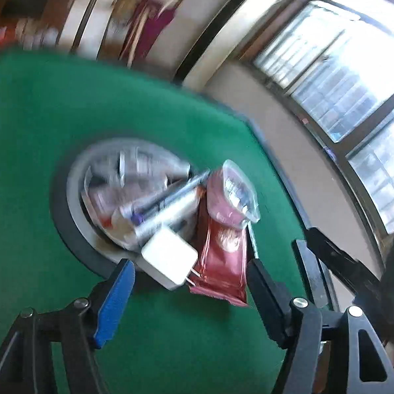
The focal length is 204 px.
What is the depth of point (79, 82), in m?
0.30
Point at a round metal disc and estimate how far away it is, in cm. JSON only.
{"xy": [72, 197], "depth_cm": 19.4}
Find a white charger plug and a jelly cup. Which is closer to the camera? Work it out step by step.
White charger plug: pixel (167, 258), depth ≈ 19.1 cm
Jelly cup: pixel (237, 191), depth ≈ 26.9 cm
Comparison: 19.1 < 26.9
Closer: white charger plug
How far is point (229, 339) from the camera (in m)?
0.20
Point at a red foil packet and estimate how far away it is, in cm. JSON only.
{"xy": [222, 250], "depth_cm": 23.6}
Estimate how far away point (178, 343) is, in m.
0.17
